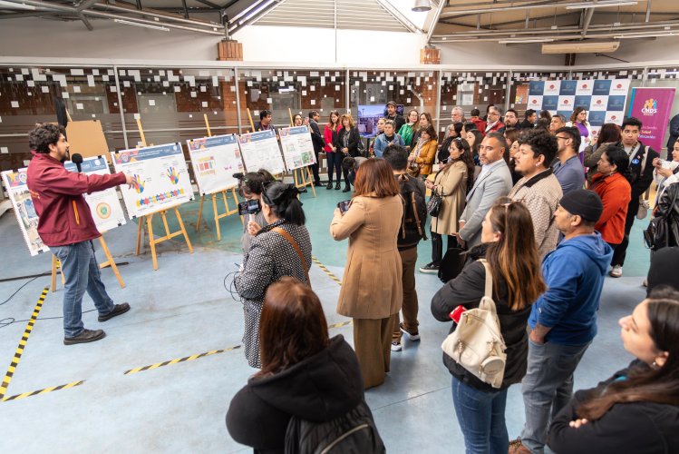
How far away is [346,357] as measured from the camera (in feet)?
4.33

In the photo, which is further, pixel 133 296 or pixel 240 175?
pixel 133 296

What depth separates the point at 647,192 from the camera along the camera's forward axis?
7.11 m

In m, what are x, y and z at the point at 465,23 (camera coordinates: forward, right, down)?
(11.58, 3.56, -5.75)

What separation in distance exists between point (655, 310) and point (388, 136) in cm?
582

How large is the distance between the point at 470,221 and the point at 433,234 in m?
1.23

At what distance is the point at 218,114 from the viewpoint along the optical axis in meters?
9.28

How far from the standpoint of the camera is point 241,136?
22.5 feet

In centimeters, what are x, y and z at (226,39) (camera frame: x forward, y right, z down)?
(982, -272, -449)

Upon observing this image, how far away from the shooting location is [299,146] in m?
8.35

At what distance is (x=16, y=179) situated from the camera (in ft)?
14.1

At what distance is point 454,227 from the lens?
433 cm

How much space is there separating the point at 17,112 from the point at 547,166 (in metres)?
9.08

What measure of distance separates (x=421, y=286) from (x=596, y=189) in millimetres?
1936

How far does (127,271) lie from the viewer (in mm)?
5078

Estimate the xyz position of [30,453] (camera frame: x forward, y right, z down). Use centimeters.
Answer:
(250, -188, 138)

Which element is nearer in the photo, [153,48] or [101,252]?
[101,252]

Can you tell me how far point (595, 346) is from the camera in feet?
11.3

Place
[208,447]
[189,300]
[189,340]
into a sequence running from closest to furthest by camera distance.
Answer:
[208,447] < [189,340] < [189,300]

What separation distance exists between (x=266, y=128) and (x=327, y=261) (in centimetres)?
381

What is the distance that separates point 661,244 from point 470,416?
2.69 metres

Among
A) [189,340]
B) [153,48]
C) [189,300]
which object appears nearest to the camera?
[189,340]

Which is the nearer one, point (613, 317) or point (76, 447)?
point (76, 447)
